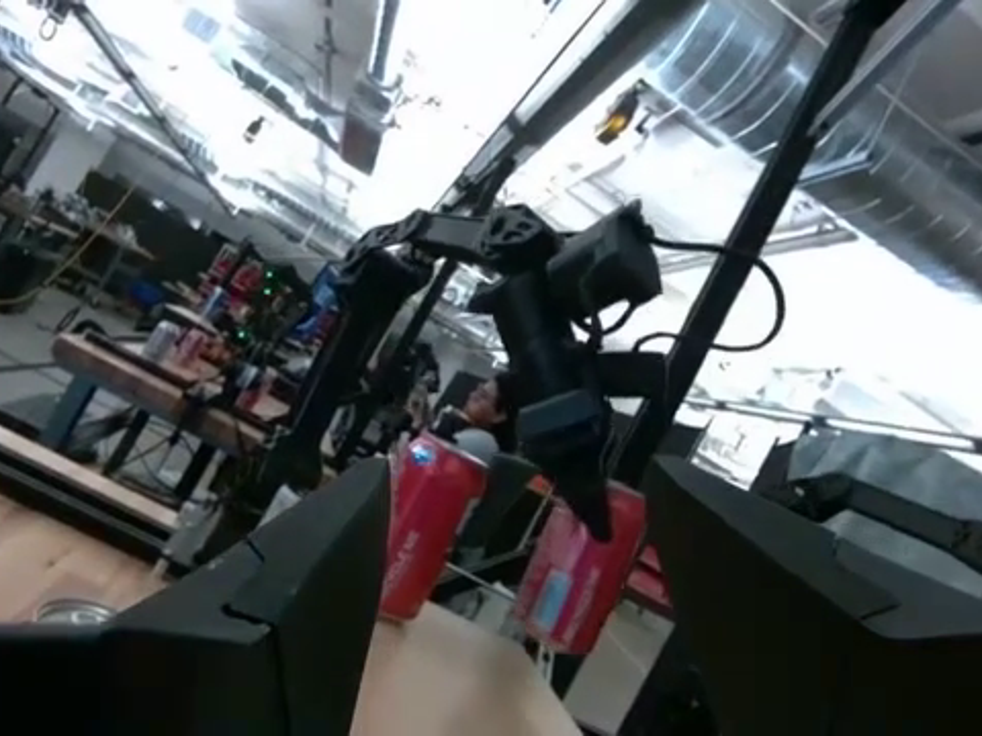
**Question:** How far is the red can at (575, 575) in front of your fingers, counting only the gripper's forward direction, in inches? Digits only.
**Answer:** 11.5

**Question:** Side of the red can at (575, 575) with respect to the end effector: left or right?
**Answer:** right

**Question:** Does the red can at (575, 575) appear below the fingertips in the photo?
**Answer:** yes

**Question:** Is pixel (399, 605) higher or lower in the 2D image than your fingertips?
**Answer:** lower

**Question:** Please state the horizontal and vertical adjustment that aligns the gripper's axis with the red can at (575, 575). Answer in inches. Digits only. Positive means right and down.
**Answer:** [2.6, 9.3]

